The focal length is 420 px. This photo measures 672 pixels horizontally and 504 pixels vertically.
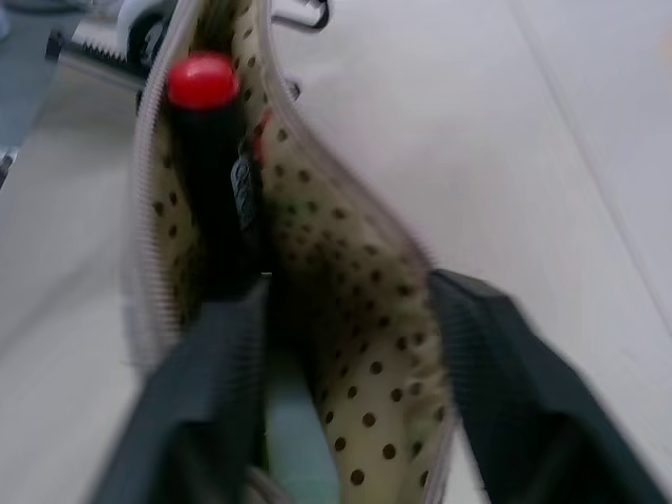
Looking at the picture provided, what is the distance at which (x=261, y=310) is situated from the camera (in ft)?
0.281

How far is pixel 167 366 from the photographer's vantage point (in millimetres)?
66

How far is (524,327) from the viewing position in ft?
0.246

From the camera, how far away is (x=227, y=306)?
78 mm

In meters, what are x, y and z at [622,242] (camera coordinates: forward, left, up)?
(0.274, -0.196, 0.007)

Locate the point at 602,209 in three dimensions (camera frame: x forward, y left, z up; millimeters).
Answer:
(286, -190, 30)

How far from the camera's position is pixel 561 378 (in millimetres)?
65

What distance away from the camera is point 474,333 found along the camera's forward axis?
0.242 feet

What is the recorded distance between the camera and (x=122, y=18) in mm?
190

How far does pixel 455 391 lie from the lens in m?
0.086
